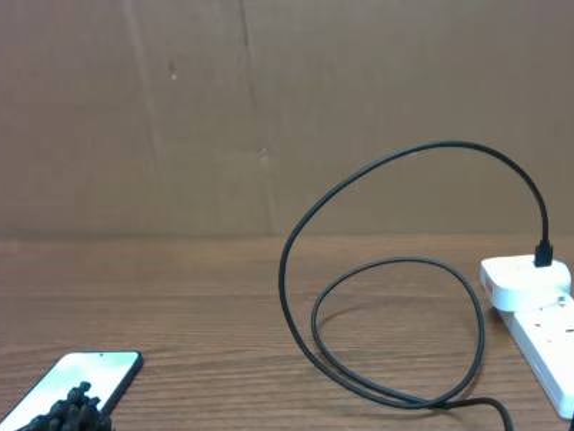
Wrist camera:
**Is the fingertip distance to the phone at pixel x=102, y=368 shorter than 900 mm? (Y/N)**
Y.

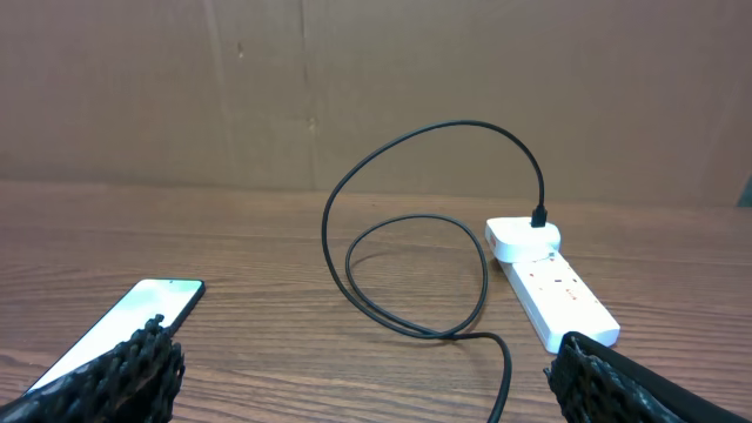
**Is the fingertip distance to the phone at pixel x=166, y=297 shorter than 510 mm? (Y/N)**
Y.

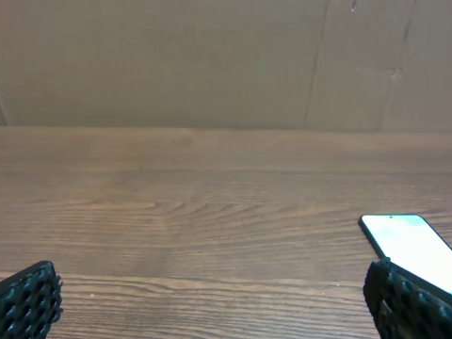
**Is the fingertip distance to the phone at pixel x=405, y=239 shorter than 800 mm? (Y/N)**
Y.

